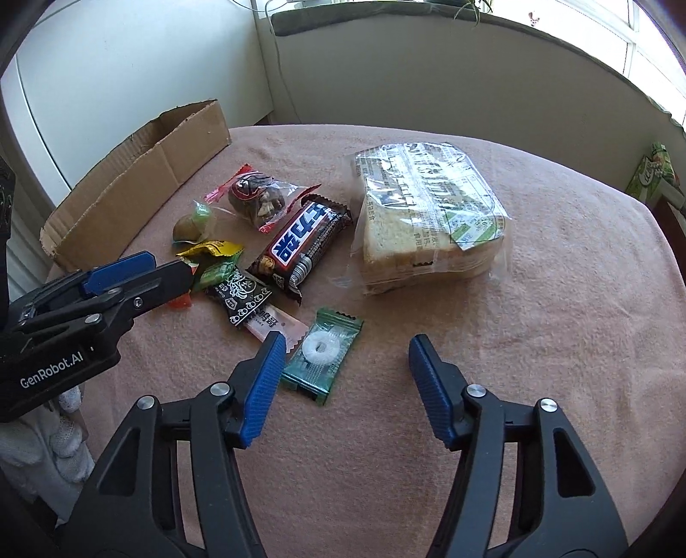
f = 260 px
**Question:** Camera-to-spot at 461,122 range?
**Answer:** 55.1 centimeters or so.

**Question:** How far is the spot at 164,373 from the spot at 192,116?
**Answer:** About 24.9 centimeters, straight-line.

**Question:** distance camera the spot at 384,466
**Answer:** That's 9.1 centimeters.

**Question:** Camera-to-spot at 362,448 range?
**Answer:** The camera is 9.7 centimeters from the spot at 362,448.

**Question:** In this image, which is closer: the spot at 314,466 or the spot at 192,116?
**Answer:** Looks like the spot at 314,466.

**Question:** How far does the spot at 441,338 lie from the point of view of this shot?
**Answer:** It's 12.5 centimeters away.

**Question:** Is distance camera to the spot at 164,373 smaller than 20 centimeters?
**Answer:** yes

